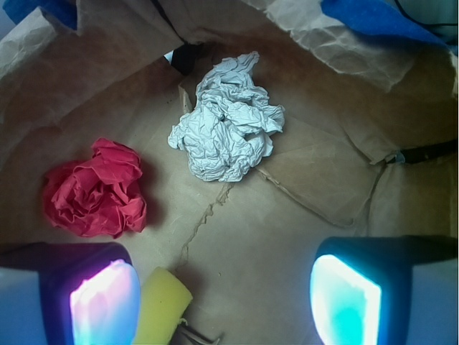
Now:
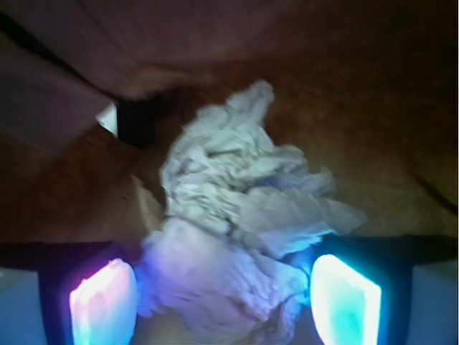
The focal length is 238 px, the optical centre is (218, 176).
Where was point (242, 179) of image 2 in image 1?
[234, 96]
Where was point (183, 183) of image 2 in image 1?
[206, 93]
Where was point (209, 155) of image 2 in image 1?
[222, 82]
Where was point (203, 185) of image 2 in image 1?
[215, 95]
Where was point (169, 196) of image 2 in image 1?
[197, 99]
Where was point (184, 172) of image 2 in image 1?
[208, 87]
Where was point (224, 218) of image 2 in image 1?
[221, 112]
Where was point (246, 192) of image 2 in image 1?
[233, 102]
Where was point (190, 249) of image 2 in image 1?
[203, 120]
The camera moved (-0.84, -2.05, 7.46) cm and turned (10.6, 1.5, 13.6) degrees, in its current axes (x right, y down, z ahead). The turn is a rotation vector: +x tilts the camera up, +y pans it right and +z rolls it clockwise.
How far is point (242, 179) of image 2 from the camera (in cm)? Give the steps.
Same point in image 1: (234, 96)
Lens distortion: small
With the camera's turn undone = (234, 96) rotated by (-10.6, -1.5, -13.6) degrees = (214, 142)
Shift in y = 142 - 179 = -37 px
Pixels from centre = 142 - 176 = -34 px
Depth = (focal length × move down - pixels from centre × move ahead) / shift = (238 × (-2.05) - (-34) × 7.46) / (-37) = (-487.9 - (-253.64)) / (-37) = -234.26 / (-37) = 6.3 cm
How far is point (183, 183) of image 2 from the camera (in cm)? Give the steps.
Same point in image 1: (206, 93)
Lens distortion: small
With the camera's turn undone = (206, 93) rotated by (-10.6, -1.5, -13.6) degrees = (187, 145)
Shift in y = 145 - 183 = -38 px
Pixels from centre = 145 - 176 = -31 px
Depth = (focal length × move down - pixels from centre × move ahead) / shift = (238 × (-2.05) - (-31) × 7.46) / (-38) = (-487.9 - (-231.26)) / (-38) = -256.64 / (-38) = 6.8 cm
